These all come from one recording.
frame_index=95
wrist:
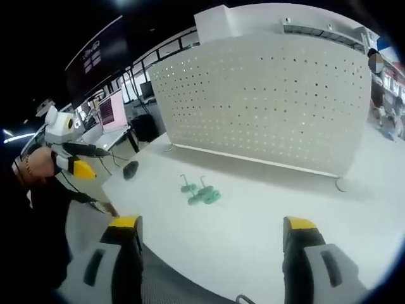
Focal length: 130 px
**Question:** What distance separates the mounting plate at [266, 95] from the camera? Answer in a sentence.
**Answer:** I'd say 0.283 meters.

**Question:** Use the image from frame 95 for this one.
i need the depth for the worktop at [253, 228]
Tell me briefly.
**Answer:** Around 0.247 meters.

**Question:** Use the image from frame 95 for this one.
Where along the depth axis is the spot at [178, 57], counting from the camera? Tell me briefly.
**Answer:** 0.324 meters.

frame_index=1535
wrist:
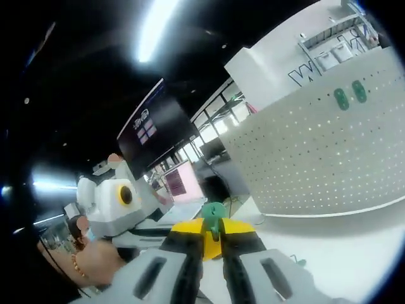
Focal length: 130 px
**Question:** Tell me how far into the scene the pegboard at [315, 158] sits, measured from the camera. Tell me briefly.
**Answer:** 0.249 meters or so.

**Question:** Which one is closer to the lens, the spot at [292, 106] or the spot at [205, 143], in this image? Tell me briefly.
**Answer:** Looks like the spot at [292, 106].

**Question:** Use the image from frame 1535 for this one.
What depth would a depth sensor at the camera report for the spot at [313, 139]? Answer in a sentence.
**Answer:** That's 0.236 meters.

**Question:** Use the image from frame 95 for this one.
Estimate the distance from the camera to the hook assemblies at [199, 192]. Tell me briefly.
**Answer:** Roughly 0.359 meters from the viewpoint.

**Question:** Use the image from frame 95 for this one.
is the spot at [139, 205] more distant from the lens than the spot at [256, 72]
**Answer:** Yes.

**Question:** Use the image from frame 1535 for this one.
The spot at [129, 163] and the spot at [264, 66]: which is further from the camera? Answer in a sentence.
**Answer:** The spot at [264, 66] is more distant.

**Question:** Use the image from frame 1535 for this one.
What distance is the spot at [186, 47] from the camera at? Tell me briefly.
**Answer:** 1.719 meters.

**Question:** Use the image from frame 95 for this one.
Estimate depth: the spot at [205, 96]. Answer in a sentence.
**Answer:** The camera is 0.371 meters from the spot at [205, 96].

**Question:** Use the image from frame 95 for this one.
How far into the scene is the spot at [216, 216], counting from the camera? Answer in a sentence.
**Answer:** It's roughly 0.292 meters from the lens.

